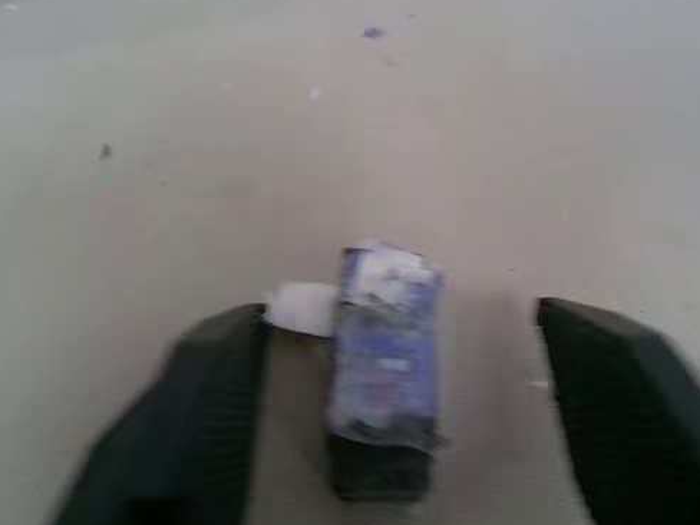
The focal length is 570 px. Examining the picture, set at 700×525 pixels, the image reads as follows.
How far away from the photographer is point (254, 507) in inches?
3.41

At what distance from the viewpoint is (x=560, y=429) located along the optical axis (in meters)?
0.095

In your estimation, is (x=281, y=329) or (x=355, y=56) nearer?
(x=281, y=329)

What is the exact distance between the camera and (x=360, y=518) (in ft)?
0.287

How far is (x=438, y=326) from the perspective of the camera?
108mm

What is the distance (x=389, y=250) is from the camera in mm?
100

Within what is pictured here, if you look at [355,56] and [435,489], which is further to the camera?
[355,56]

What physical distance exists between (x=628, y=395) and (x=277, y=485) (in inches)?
2.14

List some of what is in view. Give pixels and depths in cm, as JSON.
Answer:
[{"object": "small eraser-like block", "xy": [385, 362], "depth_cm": 8.7}]

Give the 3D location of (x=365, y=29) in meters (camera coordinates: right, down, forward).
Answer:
(0.004, -0.068, 0.168)

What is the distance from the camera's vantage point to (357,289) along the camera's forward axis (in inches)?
3.75

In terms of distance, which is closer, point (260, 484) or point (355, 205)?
point (260, 484)

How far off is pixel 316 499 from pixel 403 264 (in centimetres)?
4.1

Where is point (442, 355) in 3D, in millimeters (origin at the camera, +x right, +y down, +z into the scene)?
(17, 17, 104)

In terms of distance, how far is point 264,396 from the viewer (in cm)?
9.8

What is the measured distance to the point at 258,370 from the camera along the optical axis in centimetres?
9.8
